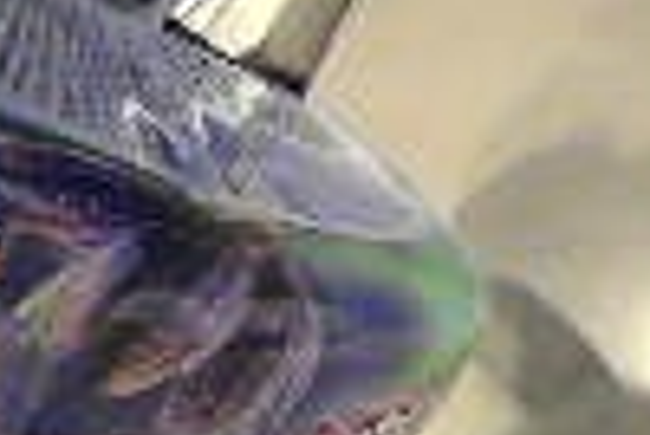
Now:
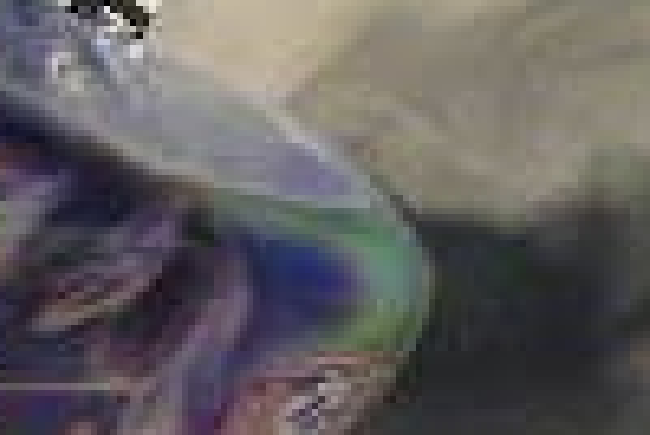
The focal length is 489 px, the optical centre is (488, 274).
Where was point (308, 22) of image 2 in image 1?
[511, 133]
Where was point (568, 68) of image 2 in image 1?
out of view
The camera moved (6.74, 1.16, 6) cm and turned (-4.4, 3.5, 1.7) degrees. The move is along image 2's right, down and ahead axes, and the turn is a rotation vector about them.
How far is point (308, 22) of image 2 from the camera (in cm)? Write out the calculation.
Same point in image 1: (511, 133)
Lens distortion: too large to triangulate
Depth by eye ≈ 17.8 cm
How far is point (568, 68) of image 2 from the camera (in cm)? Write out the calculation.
Same point in image 1: out of view, so can't triangulate
Depth by eye ≈ 11.4 cm
